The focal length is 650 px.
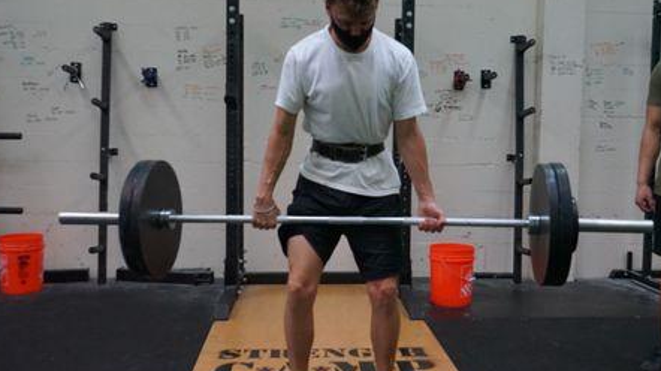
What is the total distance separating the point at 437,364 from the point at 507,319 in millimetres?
712

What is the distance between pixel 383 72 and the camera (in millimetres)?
1794

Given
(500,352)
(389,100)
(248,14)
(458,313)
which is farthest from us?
(248,14)

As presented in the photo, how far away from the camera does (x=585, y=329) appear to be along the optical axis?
2.85 m

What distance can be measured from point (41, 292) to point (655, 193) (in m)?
3.02

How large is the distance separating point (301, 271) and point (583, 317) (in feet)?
5.91

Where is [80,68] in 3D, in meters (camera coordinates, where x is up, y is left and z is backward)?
(0.65, 1.39, -3.64)

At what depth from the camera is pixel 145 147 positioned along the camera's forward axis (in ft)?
12.2

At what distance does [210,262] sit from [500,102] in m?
1.95

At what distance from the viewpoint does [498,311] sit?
3.13 metres

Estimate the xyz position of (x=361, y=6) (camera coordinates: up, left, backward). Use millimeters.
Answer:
(456, -79, -1643)

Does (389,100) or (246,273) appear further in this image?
(246,273)

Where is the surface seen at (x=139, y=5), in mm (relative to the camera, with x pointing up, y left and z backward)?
(1009, 1064, -3663)

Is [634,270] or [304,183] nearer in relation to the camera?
[304,183]

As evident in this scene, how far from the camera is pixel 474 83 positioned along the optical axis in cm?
375

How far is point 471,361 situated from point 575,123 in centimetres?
186

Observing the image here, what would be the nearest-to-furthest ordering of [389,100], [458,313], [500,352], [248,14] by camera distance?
[389,100] → [500,352] → [458,313] → [248,14]

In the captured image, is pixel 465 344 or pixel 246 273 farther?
pixel 246 273

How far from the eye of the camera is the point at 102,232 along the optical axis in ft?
11.9

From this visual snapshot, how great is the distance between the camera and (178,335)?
2.77 metres

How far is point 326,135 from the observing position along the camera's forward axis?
6.06 ft

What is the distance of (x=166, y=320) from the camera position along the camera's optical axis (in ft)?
9.80

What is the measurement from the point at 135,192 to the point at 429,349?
1.37m
